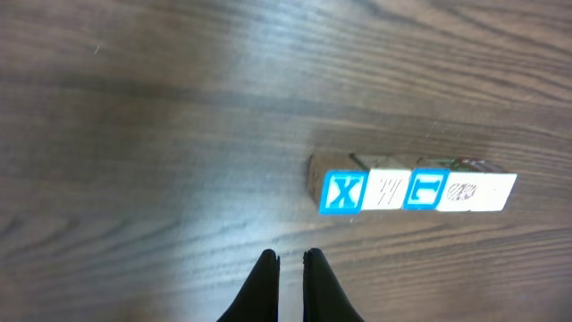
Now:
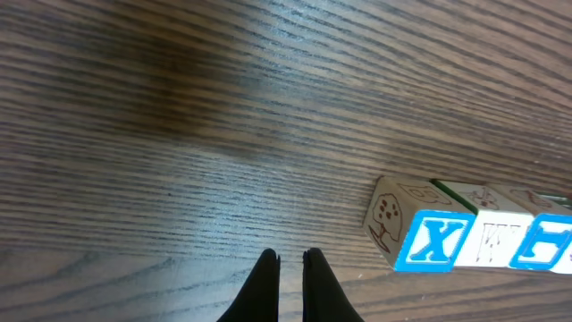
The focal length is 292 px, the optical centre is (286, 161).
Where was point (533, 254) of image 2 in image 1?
[418, 198]
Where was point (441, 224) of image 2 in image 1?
[345, 180]
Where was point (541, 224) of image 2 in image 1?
[417, 176]
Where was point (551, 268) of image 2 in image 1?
[435, 208]
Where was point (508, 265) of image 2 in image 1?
[402, 207]
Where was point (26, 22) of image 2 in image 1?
[84, 84]
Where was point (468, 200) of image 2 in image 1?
[367, 164]
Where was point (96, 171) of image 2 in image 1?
[127, 166]
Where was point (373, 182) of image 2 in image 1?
[307, 160]
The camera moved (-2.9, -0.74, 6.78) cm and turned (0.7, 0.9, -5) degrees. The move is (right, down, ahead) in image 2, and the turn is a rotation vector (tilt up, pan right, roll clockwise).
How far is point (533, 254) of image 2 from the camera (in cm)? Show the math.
In image 1: (418, 198)
Lens distortion: small
Corrected for the turn = (418, 198) rotated by (-0.7, -0.9, 5) degrees = (409, 212)
Shift in x = 409 - 533 = -124 px
Pixels from centre = 409 - 286 = 123 px
Depth = (focal length * move right - pixels from centre * move ahead) / shift = (292 * (-2.9) - 123 * 6.78) / (-124) = (-846.8 - 833.94) / (-124) = -1680.74 / (-124) = 13.6 cm
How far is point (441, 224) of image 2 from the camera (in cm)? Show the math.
In image 1: (345, 180)
Lens distortion: small
Corrected for the turn = (345, 180) rotated by (-0.7, -0.9, 5) degrees = (338, 188)
Shift in x = 338 - 441 = -103 px
Pixels from centre = 338 - 286 = 52 px
Depth = (focal length * move right - pixels from centre * move ahead) / shift = (292 * (-2.9) - 52 * 6.78) / (-103) = (-846.8 - 352.56) / (-103) = -1199.36 / (-103) = 11.6 cm
